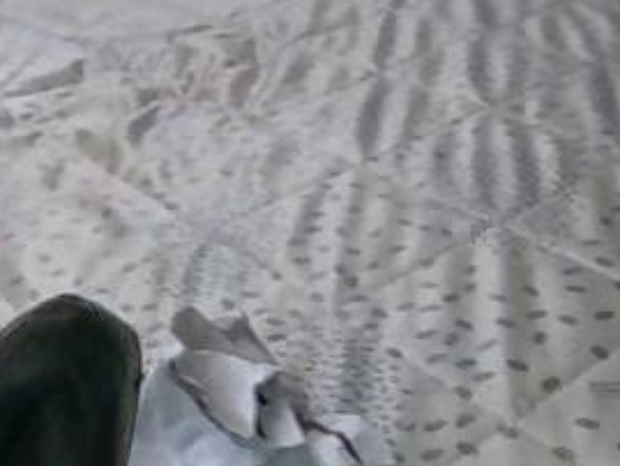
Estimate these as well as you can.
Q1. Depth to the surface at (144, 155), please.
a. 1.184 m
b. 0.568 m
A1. b.

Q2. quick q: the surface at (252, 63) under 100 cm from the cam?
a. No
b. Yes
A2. b.

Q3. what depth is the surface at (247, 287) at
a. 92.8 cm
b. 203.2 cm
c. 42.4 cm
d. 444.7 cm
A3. c.

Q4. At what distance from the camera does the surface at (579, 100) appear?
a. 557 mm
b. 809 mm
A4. a.

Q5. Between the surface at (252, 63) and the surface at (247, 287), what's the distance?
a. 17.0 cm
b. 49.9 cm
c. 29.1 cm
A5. c.

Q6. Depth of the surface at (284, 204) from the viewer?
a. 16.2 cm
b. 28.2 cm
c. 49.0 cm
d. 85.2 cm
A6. c.

